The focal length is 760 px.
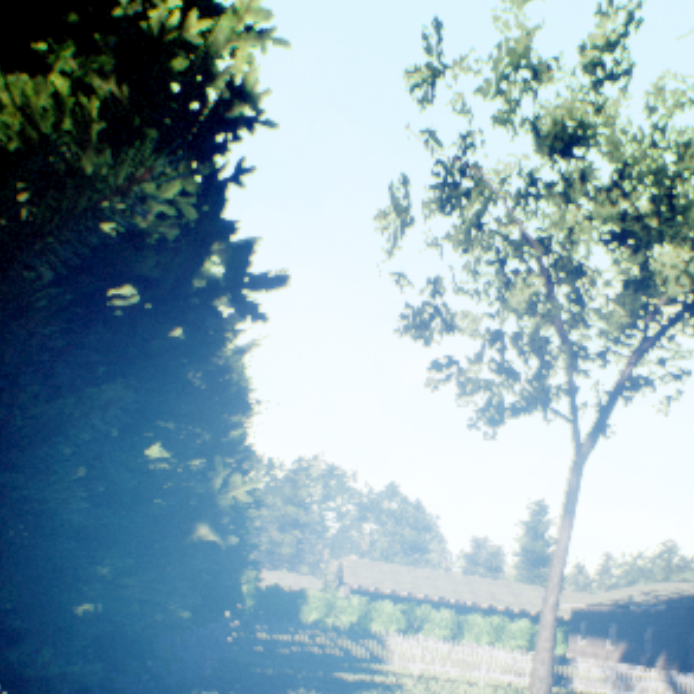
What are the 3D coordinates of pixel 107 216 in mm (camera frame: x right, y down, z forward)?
(-353, -178, 1272)

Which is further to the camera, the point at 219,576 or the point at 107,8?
the point at 219,576

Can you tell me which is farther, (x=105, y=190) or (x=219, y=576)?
(x=219, y=576)

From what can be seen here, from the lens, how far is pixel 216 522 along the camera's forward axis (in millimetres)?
8949

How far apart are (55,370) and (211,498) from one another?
8.08 m

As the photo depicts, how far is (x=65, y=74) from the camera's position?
9.00 meters

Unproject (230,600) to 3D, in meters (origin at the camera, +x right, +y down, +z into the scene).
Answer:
(-3.59, 7.93, 22.99)

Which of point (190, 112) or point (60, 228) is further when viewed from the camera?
point (190, 112)

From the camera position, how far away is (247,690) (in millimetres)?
15046

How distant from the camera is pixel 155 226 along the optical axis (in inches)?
356

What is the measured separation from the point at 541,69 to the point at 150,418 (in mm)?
21050

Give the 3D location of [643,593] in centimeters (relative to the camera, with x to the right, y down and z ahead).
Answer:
(1822, 1510, 4293)

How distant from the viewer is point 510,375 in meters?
26.8

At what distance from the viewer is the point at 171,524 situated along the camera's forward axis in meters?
9.10

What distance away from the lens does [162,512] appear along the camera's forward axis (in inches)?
354

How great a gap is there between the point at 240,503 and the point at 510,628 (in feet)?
77.0

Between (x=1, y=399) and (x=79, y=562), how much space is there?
0.64 metres

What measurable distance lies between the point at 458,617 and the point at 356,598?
7.62 meters

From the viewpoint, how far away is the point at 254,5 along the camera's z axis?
396 inches

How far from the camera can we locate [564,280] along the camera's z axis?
28855 millimetres

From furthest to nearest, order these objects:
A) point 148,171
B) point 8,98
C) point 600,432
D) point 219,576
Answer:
point 600,432 > point 219,576 > point 8,98 > point 148,171

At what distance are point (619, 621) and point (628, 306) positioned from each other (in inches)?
846

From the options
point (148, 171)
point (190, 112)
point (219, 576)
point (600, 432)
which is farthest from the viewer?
point (600, 432)
